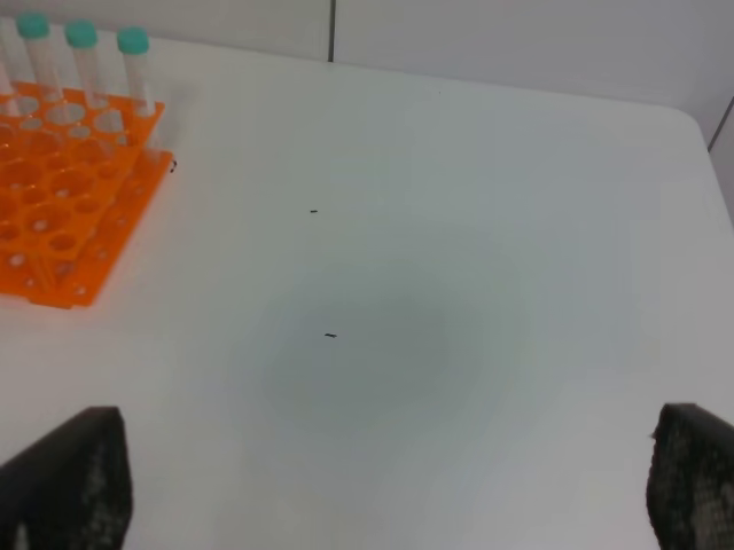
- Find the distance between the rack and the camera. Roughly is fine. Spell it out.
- four hundred eighty-one millimetres
